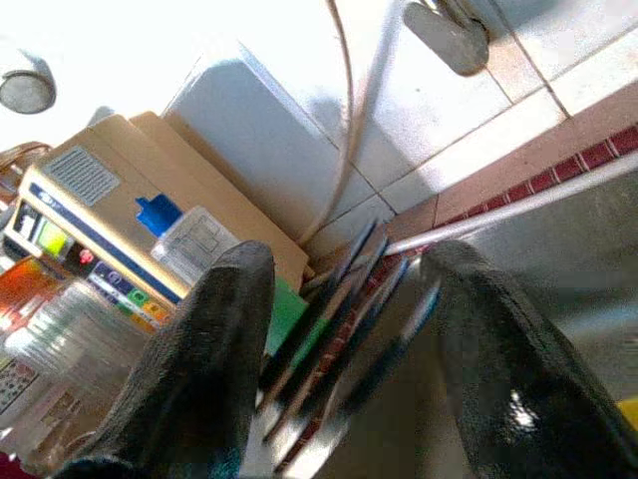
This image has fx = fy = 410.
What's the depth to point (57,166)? 33.4 cm.
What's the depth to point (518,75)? 33.0 cm.
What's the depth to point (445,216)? 37.3 cm.
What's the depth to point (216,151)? 48.7 cm.
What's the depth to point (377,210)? 45.7 cm.
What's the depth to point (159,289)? 37.4 cm.
